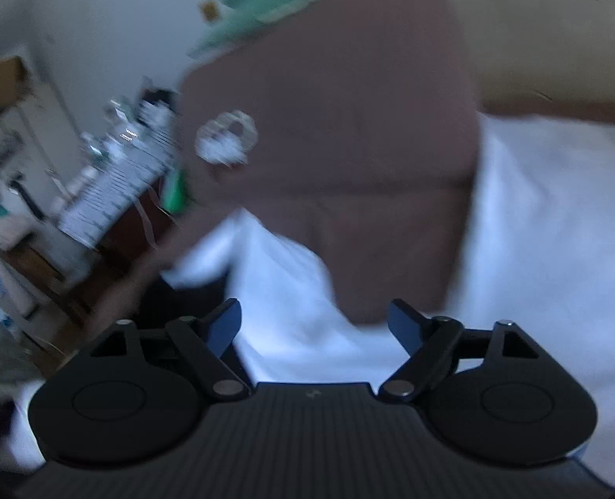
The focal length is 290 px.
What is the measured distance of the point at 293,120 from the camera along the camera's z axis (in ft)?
1.56

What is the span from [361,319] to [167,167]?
1035mm

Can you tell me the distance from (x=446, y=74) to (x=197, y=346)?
480 mm

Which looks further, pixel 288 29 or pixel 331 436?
pixel 288 29

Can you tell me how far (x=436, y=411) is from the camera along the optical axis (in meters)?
0.05

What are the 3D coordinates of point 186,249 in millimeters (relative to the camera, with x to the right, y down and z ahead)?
(-245, -1, 558)

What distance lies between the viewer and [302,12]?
40.4 centimetres

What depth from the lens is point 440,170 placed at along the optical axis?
410 millimetres

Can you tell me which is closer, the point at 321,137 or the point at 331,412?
the point at 331,412

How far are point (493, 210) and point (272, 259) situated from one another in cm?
29.9

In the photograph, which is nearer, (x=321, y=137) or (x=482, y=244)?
(x=482, y=244)

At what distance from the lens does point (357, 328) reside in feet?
1.01

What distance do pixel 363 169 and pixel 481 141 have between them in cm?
20.6

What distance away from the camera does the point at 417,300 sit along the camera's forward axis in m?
0.30

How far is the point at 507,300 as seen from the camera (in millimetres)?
252

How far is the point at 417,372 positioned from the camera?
0.07m

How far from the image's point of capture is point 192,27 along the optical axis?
0.80 metres

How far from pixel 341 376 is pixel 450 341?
0.692 feet

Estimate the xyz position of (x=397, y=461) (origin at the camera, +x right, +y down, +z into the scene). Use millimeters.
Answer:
(16, 38, 40)

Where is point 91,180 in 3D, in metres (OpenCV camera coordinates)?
(-0.797, -0.257, 0.841)

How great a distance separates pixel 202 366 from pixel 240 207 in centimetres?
53.2

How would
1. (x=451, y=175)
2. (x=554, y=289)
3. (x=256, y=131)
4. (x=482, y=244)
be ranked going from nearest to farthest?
1. (x=554, y=289)
2. (x=482, y=244)
3. (x=451, y=175)
4. (x=256, y=131)

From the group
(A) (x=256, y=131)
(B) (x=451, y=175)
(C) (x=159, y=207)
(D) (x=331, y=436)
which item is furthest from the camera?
(C) (x=159, y=207)
